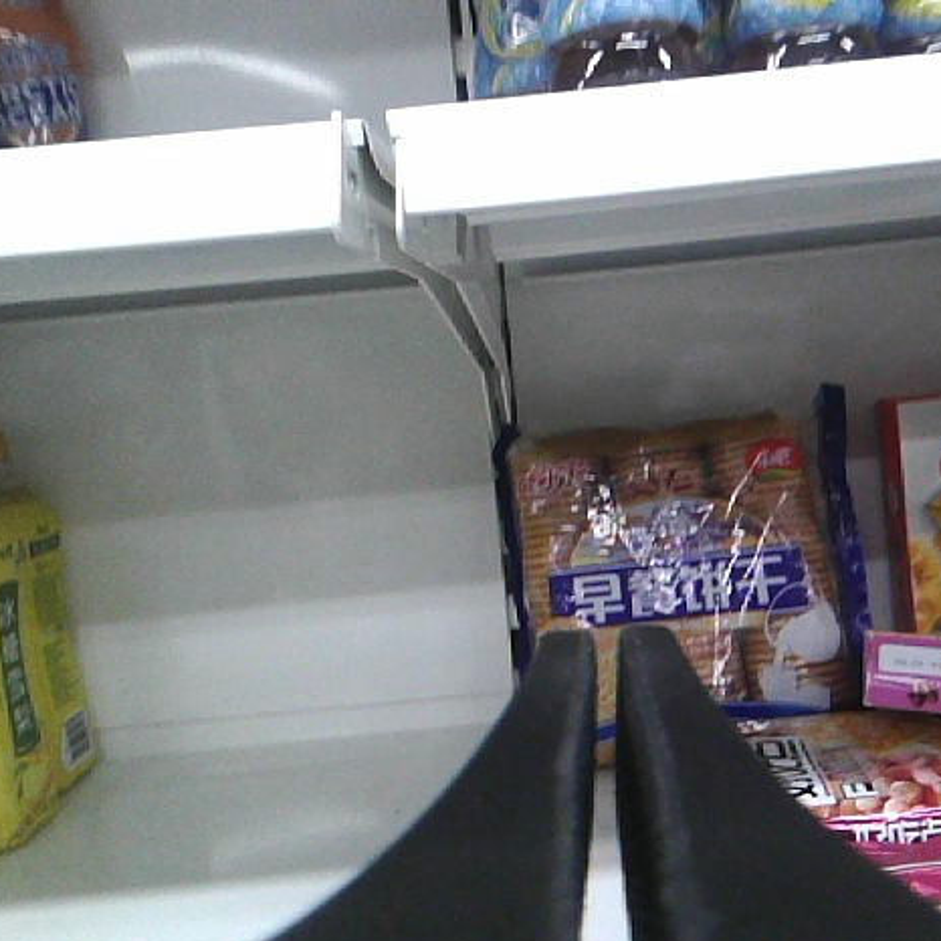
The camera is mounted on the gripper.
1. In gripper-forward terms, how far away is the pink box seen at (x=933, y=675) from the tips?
27.5 centimetres
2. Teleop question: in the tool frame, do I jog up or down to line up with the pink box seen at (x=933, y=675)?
Down
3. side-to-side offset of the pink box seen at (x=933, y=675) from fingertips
Right 15.1 centimetres
